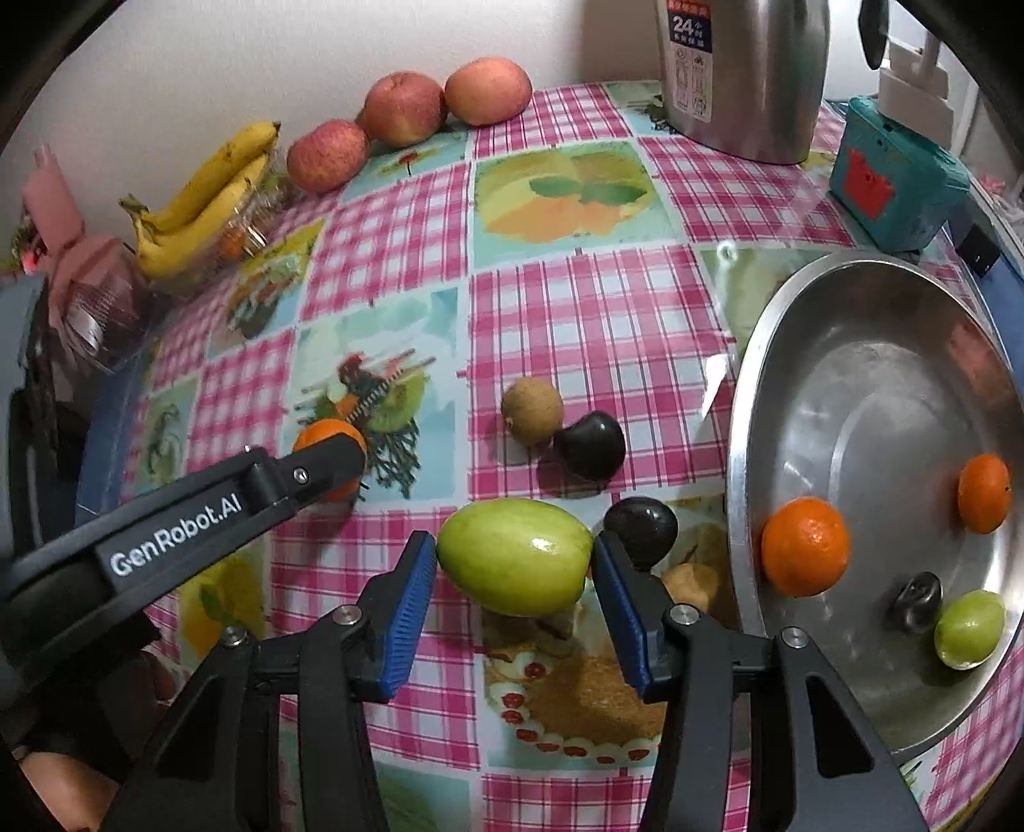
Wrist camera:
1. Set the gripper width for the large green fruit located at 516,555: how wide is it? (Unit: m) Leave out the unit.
0.050
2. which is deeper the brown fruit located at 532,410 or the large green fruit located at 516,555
brown fruit
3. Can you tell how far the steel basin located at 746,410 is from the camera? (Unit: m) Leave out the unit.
0.117
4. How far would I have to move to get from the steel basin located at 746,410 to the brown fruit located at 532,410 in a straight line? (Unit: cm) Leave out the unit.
7.9
